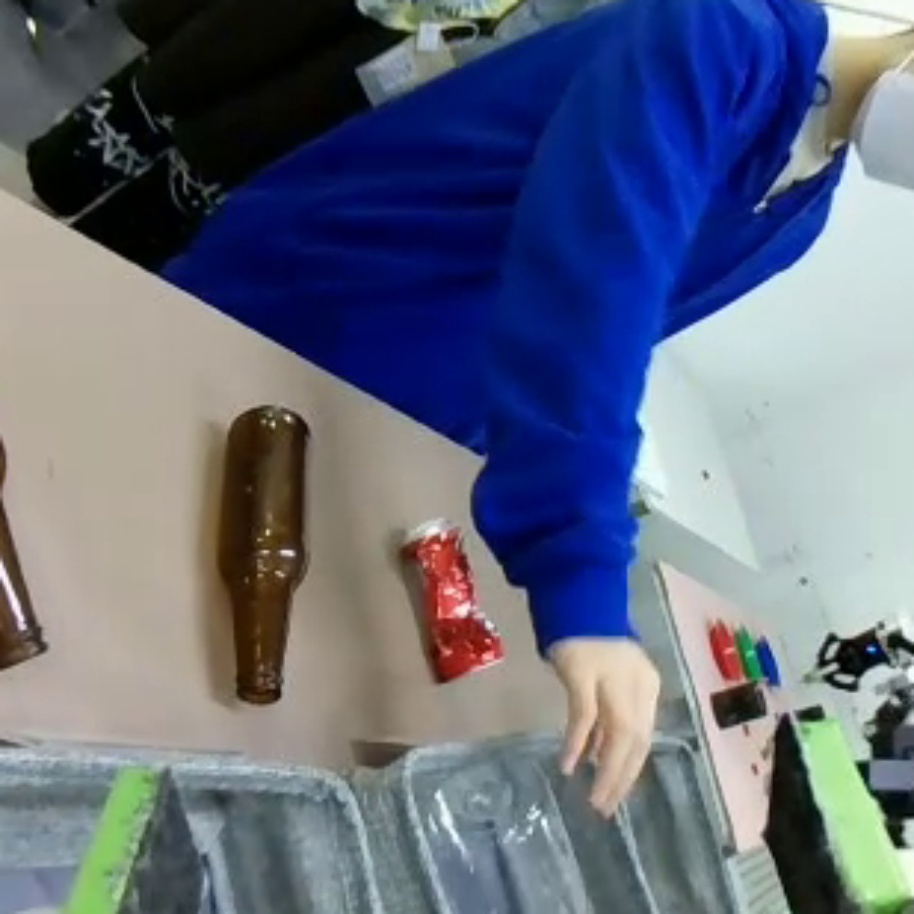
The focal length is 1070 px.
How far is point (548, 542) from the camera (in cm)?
68.8
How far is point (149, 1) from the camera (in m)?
1.374
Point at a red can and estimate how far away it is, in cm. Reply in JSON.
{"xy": [448, 601], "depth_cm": 84.0}
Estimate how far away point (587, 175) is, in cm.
72.2
